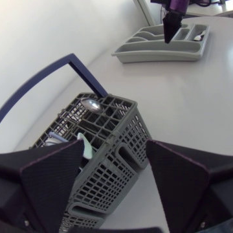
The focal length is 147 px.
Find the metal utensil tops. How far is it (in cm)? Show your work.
Pixel: (90, 103)
Edge pixels: (81, 99), (101, 109)
Span in the image = sqrt((101 - 81)^2 + (109 - 99)^2) = 22 px
Actual span: about 3.2 cm
Depth = focal length * actual span / span in the image = 147 * 3.2 / 22 = 21.4 cm
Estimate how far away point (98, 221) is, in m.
0.175
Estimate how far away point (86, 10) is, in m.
0.756
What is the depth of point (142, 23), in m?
1.179
